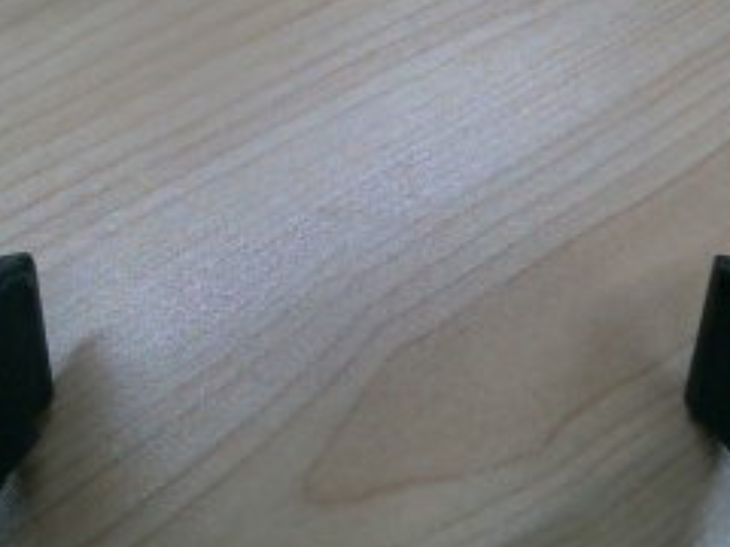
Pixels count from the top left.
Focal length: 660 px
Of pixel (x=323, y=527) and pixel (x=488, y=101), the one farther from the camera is pixel (x=488, y=101).
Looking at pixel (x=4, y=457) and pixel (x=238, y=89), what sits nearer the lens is pixel (x=4, y=457).
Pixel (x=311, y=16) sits 127mm from the camera.
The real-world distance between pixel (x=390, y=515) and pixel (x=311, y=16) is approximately 92mm.
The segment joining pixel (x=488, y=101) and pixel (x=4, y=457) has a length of 96mm.
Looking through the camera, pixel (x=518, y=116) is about 121mm away.
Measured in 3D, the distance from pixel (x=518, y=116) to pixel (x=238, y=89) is 51mm.
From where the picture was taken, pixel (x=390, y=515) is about 92mm away.
